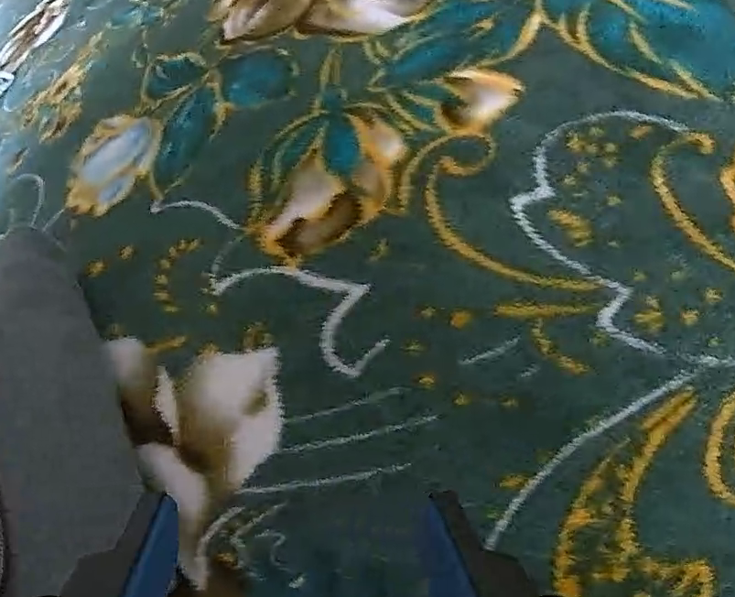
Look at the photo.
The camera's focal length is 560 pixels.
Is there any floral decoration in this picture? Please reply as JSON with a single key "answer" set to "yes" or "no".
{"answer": "yes"}

Does the teal floral blanket near (618, 244) fall at a range of less than 0.2m from the camera? True or false?
true

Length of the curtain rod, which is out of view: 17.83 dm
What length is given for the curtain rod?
The curtain rod's length is given as 17.83 dm.

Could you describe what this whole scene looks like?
A dark green fabric surface fills most of the view, decorated with cream and brown flowers, teal leaves, and golden scrolls and white lines. A plain grey object reaches in from the left side. Two dark gripper fingers with blue inner faces show at the bottom edge.

